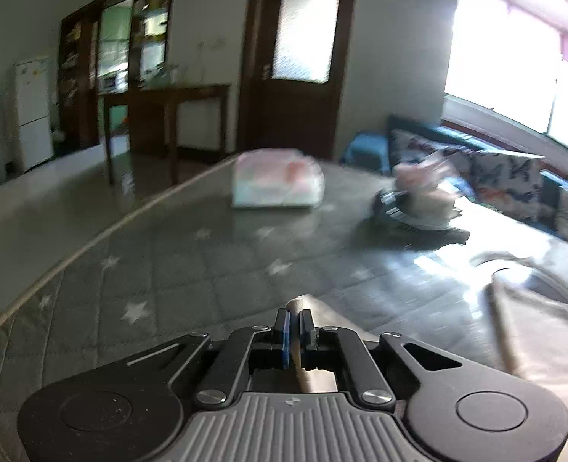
How far away from the viewer does pixel (x=316, y=151) sit?
1) 1.15 m
2) 2.33 m
2) 2.33 m
closer one? pixel (x=387, y=241) / pixel (x=156, y=28)
1) pixel (x=387, y=241)
2) pixel (x=156, y=28)
1) pixel (x=387, y=241)
Pixel (x=316, y=151) is how far from pixel (x=387, y=241)?
1) 0.60 m
2) 2.10 m
3) 1.12 m
2) 2.10 m
Tell me the distance between the camera and pixel (x=525, y=157).
1) 1.43 m
2) 0.84 m
1) 1.43 m
Depth to pixel (x=522, y=337), please.
1) 0.14 m
2) 0.21 m
3) 0.10 m
4) 0.31 m
2) 0.21 m
How far does the camera sit from pixel (x=232, y=58)?
1) 2.04 m
2) 1.40 m
1) 2.04 m
Depth estimate for pixel (x=274, y=80), please.
1) 3.52 m
2) 2.24 m
2) 2.24 m
What is the direct line distance between pixel (x=274, y=80) and pixel (x=522, y=337)?
1) 2.51 m
2) 4.28 m
3) 1.47 m
1) 2.51 m
